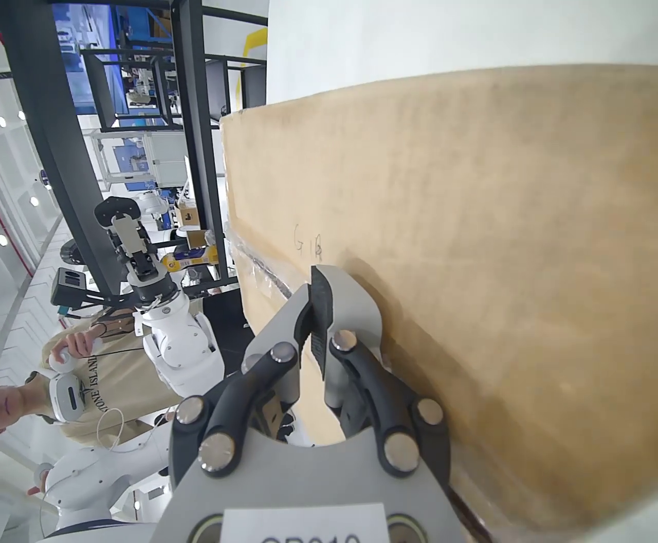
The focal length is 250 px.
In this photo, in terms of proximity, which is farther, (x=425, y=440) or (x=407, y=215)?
(x=407, y=215)

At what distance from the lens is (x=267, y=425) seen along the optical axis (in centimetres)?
7.5

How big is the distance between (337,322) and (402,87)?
7.7 cm

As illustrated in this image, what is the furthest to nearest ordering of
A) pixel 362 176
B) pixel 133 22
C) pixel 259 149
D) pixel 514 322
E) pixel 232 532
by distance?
pixel 133 22
pixel 259 149
pixel 362 176
pixel 514 322
pixel 232 532

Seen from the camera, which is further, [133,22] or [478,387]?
[133,22]

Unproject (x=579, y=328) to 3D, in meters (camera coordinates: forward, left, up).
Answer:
(0.052, -0.057, -0.013)

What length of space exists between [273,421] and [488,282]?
0.077m

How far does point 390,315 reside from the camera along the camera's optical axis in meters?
0.103

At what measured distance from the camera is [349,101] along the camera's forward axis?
0.088 m

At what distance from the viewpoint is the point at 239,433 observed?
60mm

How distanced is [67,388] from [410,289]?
1.128m

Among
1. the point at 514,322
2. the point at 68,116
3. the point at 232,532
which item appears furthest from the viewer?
the point at 68,116

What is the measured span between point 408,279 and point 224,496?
79 mm

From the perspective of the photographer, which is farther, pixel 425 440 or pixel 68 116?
pixel 68 116

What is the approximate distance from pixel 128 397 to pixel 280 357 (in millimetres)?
1066

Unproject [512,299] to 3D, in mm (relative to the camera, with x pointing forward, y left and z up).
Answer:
(63, -49, -8)

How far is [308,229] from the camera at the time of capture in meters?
0.136

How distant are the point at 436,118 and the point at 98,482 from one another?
69.9 centimetres

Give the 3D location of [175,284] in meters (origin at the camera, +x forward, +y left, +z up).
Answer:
(0.398, 0.238, -0.024)

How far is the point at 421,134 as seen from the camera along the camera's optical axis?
7.1 centimetres

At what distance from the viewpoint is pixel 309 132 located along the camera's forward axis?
0.111 meters

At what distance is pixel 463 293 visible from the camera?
0.074 meters

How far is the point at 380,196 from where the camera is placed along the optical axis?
0.300 feet
